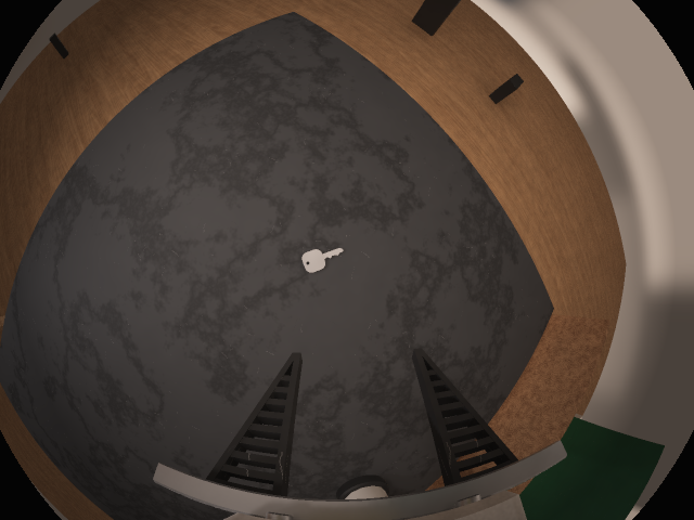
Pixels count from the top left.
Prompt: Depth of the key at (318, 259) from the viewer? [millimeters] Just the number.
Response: 282

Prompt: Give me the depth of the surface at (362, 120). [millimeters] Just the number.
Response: 312

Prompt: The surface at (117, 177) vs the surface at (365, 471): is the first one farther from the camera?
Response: No

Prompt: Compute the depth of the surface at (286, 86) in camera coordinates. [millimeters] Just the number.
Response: 285

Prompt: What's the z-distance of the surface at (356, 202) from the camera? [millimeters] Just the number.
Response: 301

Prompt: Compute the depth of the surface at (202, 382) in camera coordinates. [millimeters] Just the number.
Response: 236

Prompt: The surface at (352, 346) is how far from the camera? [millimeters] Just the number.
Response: 289

